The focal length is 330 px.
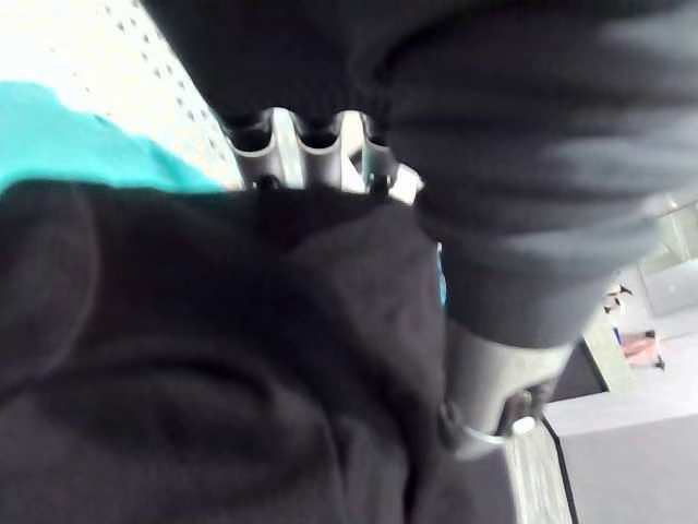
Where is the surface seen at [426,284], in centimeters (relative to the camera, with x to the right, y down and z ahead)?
(2.9, 0.5, 13.7)

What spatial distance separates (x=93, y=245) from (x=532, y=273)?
14.7 cm

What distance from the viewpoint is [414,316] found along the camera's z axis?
0.421ft

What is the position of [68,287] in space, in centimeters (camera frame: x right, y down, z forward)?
(-10.2, 0.6, 11.6)

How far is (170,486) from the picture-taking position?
9.5 cm

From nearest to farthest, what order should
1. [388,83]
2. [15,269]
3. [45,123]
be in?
[388,83], [15,269], [45,123]

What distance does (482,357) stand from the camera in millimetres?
73

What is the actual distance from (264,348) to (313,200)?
62 millimetres

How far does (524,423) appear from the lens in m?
0.085

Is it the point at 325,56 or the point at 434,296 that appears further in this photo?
the point at 434,296

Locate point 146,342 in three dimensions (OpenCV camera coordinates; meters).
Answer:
(-0.073, 0.024, 0.113)

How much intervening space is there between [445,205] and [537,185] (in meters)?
0.015

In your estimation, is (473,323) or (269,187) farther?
(269,187)

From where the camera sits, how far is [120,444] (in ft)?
0.325

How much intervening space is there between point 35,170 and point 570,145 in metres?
0.175

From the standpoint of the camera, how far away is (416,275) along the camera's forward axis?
138 millimetres

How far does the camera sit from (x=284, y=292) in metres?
0.126

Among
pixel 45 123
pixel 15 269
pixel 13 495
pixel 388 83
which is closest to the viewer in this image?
pixel 388 83

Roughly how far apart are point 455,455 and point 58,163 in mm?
185

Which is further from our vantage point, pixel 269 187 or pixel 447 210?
pixel 269 187

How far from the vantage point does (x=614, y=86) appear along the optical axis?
41mm

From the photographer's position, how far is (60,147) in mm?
140

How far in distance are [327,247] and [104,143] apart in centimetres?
12.2
